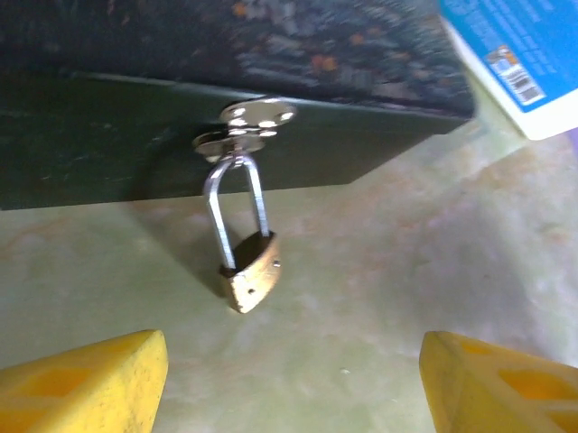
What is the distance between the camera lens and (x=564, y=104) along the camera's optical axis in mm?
366

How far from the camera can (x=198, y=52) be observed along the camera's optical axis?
0.287 ft

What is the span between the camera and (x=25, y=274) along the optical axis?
12.4cm

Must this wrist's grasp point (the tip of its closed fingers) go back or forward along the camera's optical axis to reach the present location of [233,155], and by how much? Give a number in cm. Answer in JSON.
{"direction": "forward", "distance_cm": 2.2}

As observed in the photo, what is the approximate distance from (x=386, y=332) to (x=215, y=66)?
175 mm

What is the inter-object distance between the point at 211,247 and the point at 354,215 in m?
0.10

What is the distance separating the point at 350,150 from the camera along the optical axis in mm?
162

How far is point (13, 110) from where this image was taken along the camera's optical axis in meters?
0.07

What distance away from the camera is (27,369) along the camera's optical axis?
7.0 cm

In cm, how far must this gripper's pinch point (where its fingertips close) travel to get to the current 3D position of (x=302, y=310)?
8.7

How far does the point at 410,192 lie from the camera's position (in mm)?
261

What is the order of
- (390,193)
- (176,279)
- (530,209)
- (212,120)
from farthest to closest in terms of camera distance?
(530,209) → (390,193) → (176,279) → (212,120)

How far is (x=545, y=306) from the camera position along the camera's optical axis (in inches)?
12.59

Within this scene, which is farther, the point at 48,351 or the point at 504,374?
the point at 48,351

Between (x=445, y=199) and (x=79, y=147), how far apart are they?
10.32 inches

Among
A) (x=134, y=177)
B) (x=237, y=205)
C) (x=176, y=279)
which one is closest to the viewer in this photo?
(x=134, y=177)

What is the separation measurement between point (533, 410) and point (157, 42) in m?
0.10

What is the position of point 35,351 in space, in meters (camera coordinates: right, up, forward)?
(-0.086, -0.046, 0.119)

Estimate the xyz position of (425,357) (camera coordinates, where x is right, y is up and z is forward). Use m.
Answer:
(0.035, -0.037, 0.091)

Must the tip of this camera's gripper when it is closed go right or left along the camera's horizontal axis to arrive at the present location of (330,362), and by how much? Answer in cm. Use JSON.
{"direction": "right", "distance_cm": 2.0}

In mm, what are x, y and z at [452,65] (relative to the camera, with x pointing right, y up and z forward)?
(77, 71, 165)

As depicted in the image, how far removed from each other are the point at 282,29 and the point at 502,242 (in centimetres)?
29.2

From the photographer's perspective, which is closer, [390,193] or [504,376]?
[504,376]

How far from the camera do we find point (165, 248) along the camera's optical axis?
15.3 cm

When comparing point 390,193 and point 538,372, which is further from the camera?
point 390,193

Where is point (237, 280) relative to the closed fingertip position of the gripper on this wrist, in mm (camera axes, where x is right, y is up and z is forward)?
(-22, 4, 46)

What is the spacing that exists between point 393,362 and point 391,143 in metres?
0.12
